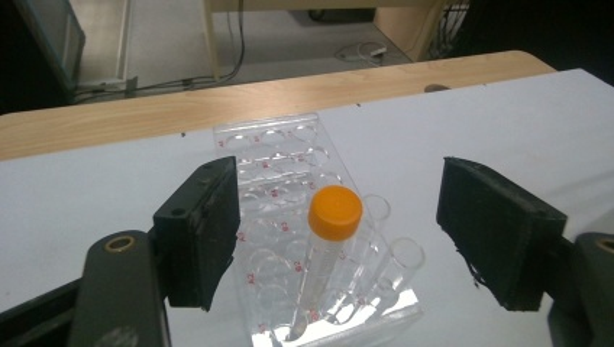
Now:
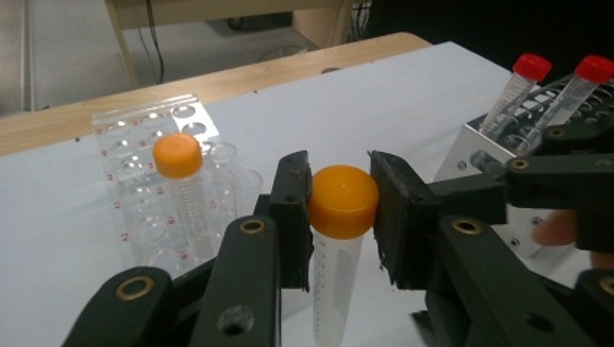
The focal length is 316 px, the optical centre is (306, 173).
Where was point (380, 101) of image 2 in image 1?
[495, 134]
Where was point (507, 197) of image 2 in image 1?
moved
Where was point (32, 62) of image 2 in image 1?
[130, 34]
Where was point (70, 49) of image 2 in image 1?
[162, 25]
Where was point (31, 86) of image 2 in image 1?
[126, 56]
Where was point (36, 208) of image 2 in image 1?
[144, 204]
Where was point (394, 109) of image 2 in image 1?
[512, 145]
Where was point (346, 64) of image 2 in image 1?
[453, 82]
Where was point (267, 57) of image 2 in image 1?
[343, 52]
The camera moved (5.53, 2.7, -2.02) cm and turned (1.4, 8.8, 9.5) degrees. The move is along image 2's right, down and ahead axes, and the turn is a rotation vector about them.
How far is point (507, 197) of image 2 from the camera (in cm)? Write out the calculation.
In image 1: it moved, so can't triangulate
Depth by eye ≈ 12.5 cm
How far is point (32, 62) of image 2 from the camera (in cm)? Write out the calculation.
In image 1: (130, 34)
Lens distortion: small
Corrected for the turn = (130, 34) rotated by (-1.4, -8.8, -9.5) degrees = (39, 66)
Parallax in x = 39 - 32 = 7 px, too small to triangulate
Depth by eye ≈ 169.5 cm
